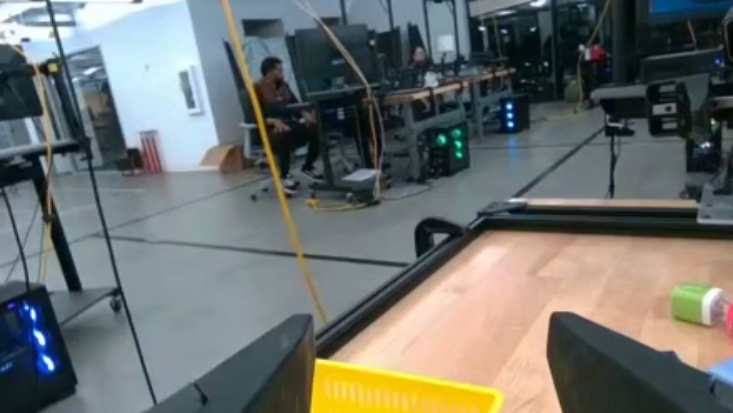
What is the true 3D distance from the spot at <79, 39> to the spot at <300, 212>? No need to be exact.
3.91 meters
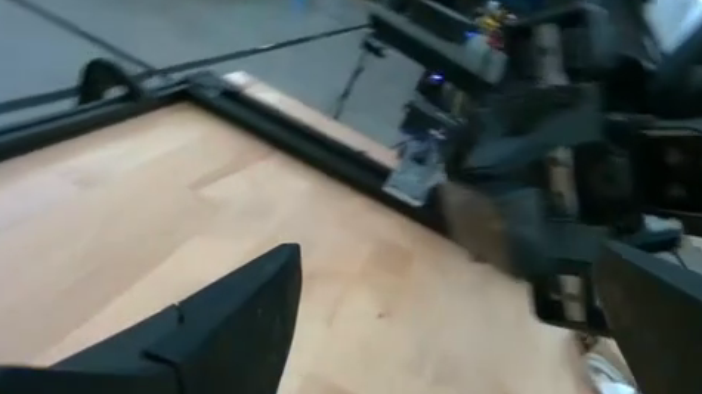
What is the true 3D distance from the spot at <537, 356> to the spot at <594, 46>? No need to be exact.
0.34 meters
